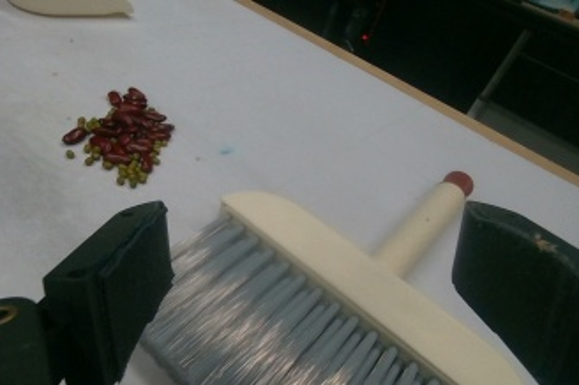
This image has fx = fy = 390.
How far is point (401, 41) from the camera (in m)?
1.75
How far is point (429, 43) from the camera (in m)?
1.65
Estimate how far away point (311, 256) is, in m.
0.18
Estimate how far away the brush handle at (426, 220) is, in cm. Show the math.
Actual size ~ 2.1 cm
Edge pixels: (415, 211), (440, 233)
Apparent size = sqrt((440 - 415)**2 + (233 - 211)**2) = 33 px
Distance = focal length * actual size / apparent size = 390 * 2.1 / 33 = 24.8 cm
